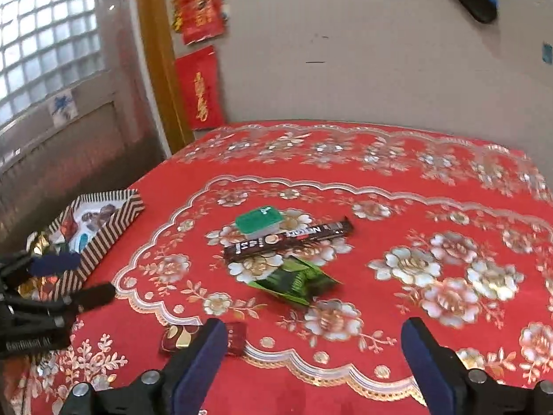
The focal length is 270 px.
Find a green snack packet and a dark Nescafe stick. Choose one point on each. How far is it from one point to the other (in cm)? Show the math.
Green snack packet: at (298, 280), depth ≈ 22.5 cm
Dark Nescafe stick: at (291, 239), depth ≈ 29.7 cm
Offset in the image plane ≈ 3.9 cm
Depth offset = 29.7 − 22.5 = 7.2 cm
Total distance = √(offset in the image plane² + depth offset²) = √(3.9² + 7.2²) = 8.2 cm
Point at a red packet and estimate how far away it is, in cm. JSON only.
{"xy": [195, 69], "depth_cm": 62.8}
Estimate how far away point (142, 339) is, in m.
0.221
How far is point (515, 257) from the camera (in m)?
0.253
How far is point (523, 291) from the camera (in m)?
0.219
